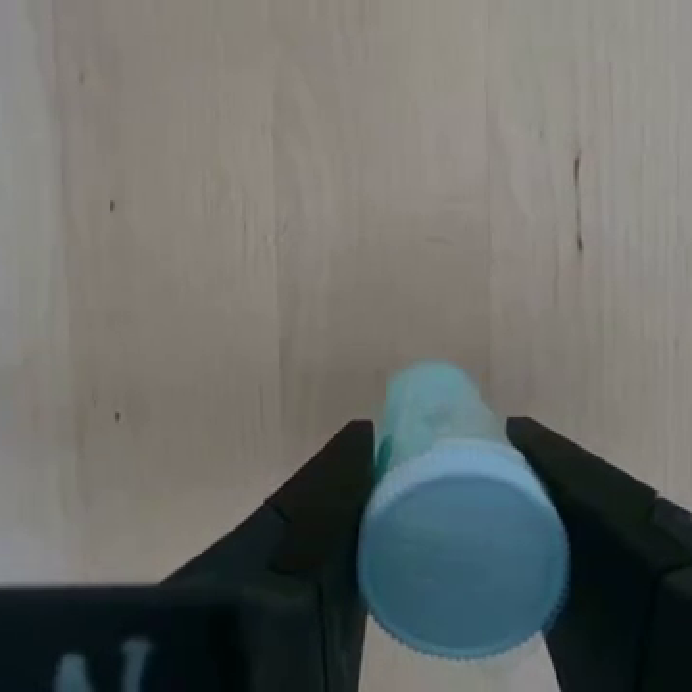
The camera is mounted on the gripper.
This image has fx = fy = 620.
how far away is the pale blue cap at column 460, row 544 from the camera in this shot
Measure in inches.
about 2.9 in
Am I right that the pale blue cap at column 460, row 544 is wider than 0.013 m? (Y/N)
Y
